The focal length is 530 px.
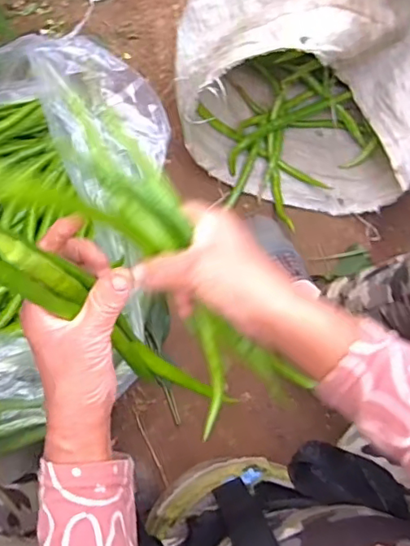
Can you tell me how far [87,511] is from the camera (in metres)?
0.342

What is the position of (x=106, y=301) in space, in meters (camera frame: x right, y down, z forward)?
(-0.062, 0.016, 0.328)

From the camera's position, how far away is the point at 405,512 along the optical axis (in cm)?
45.5

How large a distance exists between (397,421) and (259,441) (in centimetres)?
43.8

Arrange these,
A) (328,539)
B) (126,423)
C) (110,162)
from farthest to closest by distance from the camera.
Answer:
(126,423), (110,162), (328,539)

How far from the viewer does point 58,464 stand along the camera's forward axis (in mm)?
342

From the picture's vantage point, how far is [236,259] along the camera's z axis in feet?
1.181

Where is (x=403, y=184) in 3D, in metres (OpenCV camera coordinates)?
(0.284, -0.137, 0.815)

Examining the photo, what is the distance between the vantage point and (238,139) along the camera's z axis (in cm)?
82.0

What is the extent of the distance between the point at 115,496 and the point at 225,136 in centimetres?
60.9

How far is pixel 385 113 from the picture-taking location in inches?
33.23

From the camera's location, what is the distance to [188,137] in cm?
75.0

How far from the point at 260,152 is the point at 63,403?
61.6cm

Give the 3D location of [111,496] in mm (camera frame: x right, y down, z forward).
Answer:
(-63, 141, 360)

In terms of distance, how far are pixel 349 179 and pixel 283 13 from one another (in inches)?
12.87

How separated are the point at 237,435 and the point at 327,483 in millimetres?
293

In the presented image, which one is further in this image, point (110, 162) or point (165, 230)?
point (110, 162)

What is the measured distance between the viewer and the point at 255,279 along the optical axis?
35.6 cm

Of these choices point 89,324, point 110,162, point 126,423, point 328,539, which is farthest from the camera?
point 126,423

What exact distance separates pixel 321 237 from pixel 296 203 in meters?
0.064

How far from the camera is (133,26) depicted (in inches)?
38.33

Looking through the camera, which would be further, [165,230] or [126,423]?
[126,423]
